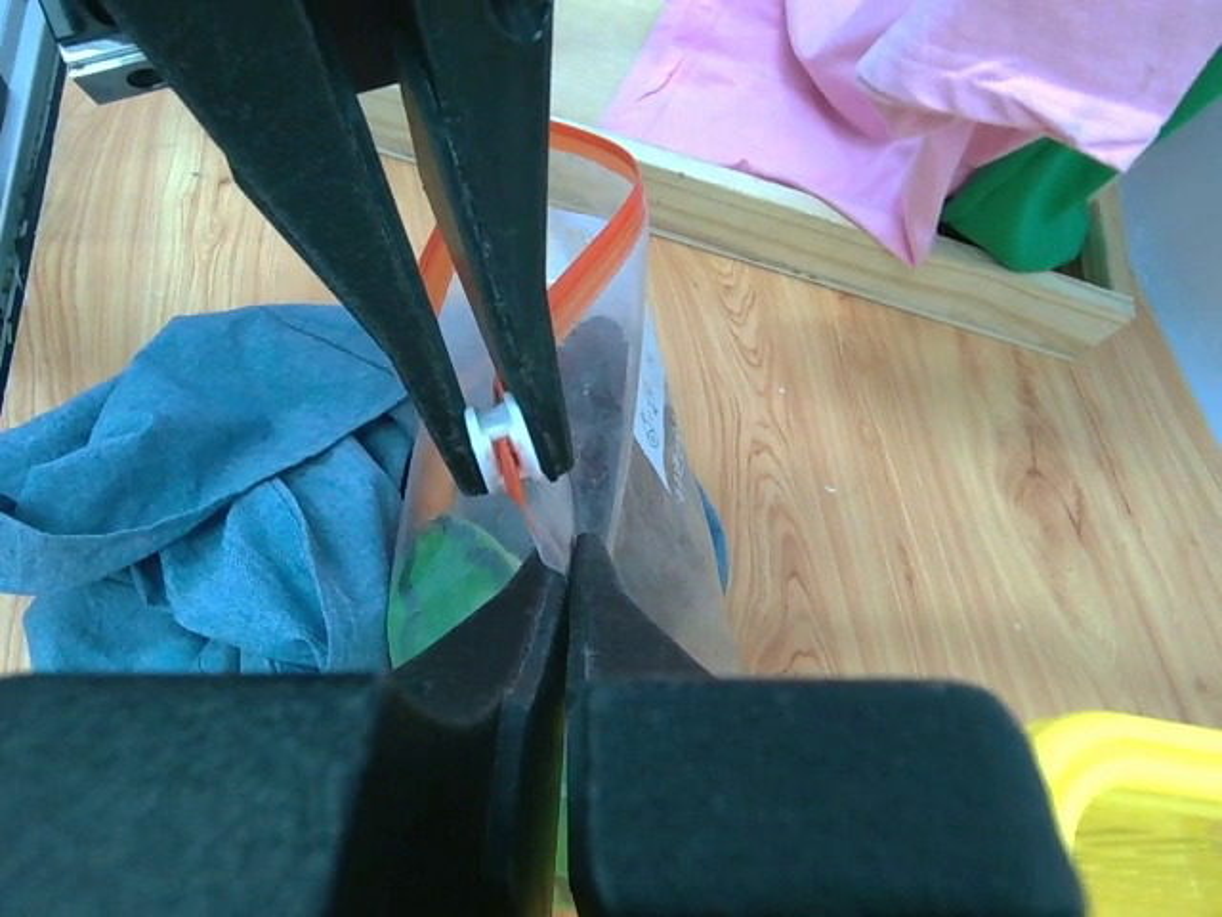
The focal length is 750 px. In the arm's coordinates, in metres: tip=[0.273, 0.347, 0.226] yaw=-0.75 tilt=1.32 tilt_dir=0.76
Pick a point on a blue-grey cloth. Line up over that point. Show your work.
Blue-grey cloth: pixel (201, 511)
Going straight down, the gripper lands at: (476, 695)
Error right in the picture ≈ -0.105 m
Error up in the picture ≈ 0.043 m
Picture right, in the arm's axes = (cos(yaw), sin(yaw)) = (cos(-0.75), sin(-0.75)) = (0.732, -0.682)
Picture up, in the arm's axes = (-sin(yaw), cos(yaw)) = (0.682, 0.732)
Move = error right × picture right + error up × picture up = -0.105 × (0.732, -0.682) + 0.043 × (0.682, 0.732) = (-0.048, 0.103) m
New position = tip + move = (0.273, 0.347) + (-0.048, 0.103) = (0.225, 0.450) m
Length of the move = √((-0.048)² + 0.103²) = 0.114 m
Already lined up (within 0.02 m)? 0.114 ≥ 0.02, so no
